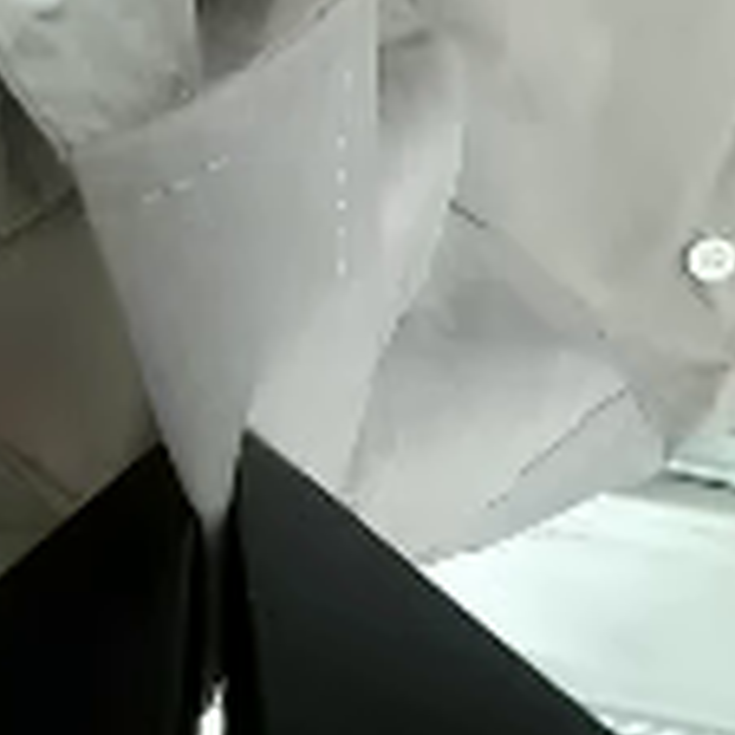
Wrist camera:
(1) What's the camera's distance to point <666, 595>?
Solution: 45.5 centimetres from the camera.
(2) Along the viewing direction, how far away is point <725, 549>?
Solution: Estimated at 44.9 centimetres.
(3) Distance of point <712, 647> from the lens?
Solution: Estimated at 46.2 centimetres.
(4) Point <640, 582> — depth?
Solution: Maybe 45.3 centimetres.
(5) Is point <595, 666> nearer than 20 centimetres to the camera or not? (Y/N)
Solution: N
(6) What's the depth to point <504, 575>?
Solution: The depth is 45.1 centimetres.
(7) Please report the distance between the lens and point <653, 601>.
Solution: Depth: 45.6 centimetres.
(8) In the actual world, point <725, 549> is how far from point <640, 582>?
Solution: The distance is about 2.6 centimetres.
